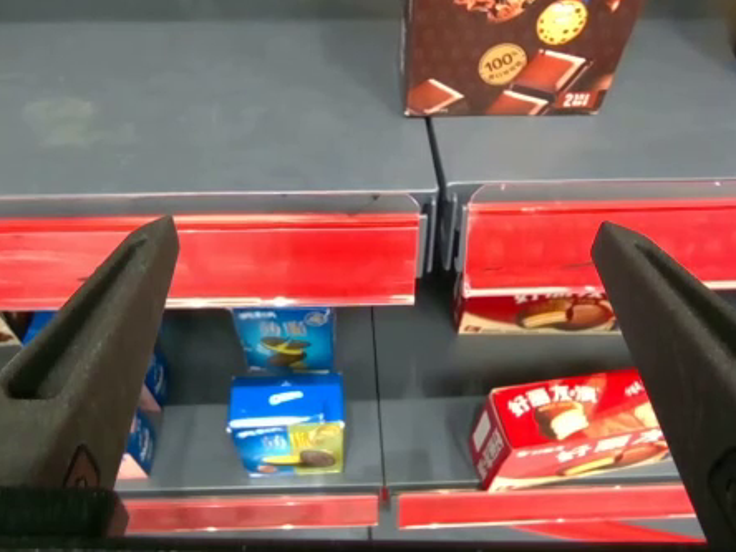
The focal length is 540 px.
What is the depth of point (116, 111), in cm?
25.2
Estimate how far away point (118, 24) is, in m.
0.299
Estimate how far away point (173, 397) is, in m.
0.582
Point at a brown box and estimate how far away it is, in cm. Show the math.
Pixel: (521, 20)
Edge pixels: (405, 35), (629, 35)
Span in pixels = 629 - 405 = 224 px
Real span ≈ 9.0 cm
Depth = focal length · real span / span in pixels = 540 · 9.0 / 224 = 21.7 cm
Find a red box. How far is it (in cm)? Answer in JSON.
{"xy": [564, 428], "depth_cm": 48.0}
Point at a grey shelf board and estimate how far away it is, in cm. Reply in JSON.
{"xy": [141, 82], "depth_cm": 26.6}
